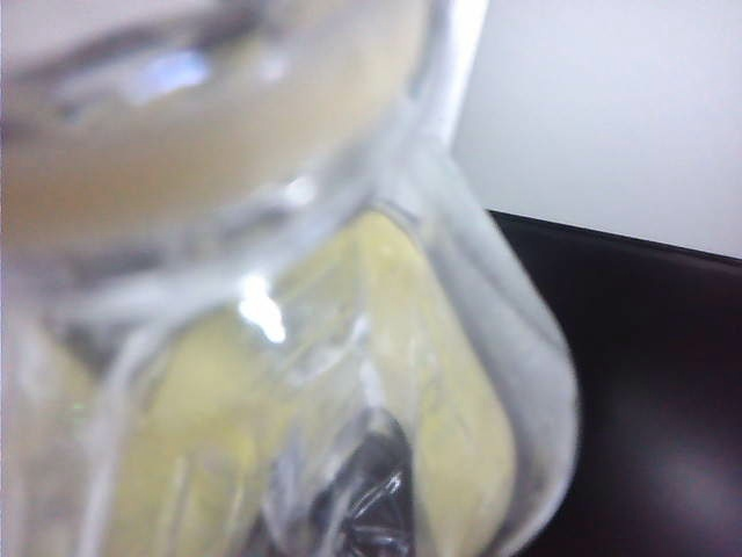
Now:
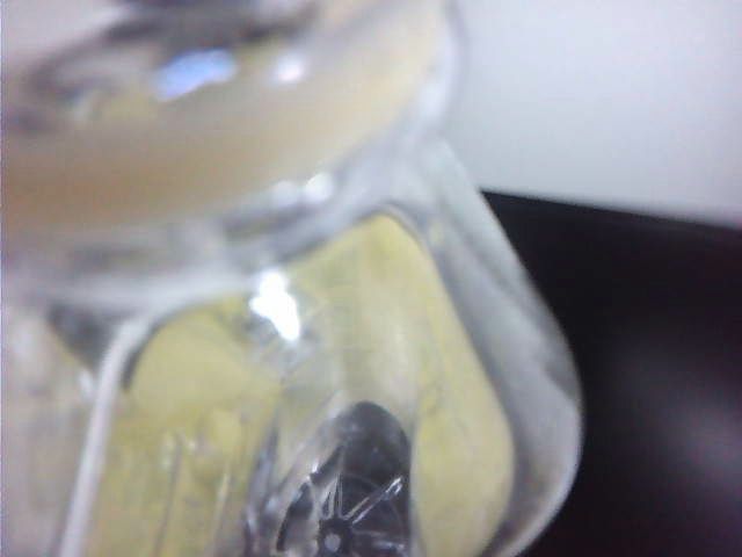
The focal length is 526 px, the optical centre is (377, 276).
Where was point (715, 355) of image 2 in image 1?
out of view
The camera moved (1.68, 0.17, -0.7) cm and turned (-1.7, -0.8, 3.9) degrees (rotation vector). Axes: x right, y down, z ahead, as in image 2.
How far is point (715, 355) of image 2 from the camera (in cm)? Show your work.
In image 1: out of view, so can't triangulate
Depth by eye: about 20.3 cm
